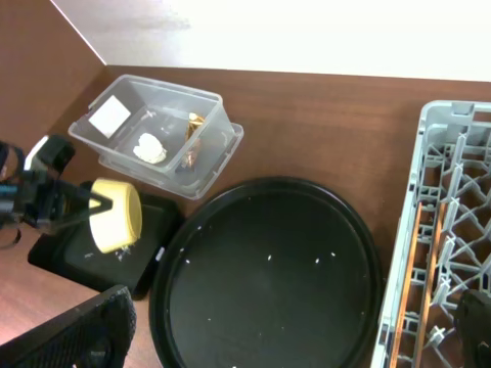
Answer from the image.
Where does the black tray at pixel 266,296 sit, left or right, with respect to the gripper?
left

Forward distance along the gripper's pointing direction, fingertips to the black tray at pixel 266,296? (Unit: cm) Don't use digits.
thirty-one centimetres

